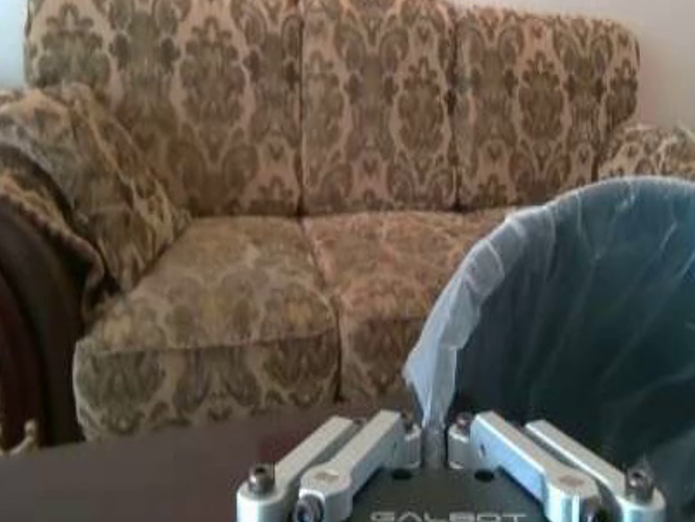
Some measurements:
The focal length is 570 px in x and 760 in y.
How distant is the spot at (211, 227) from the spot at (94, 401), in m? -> ~0.52 m
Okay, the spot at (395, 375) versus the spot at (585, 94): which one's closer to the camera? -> the spot at (395, 375)
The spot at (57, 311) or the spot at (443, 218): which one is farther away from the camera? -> the spot at (443, 218)
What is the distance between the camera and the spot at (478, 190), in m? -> ~1.89 m
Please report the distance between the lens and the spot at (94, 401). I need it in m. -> ~1.18 m
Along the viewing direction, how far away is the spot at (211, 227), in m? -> ~1.60 m
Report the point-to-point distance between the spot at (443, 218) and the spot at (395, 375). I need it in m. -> ~0.58 m
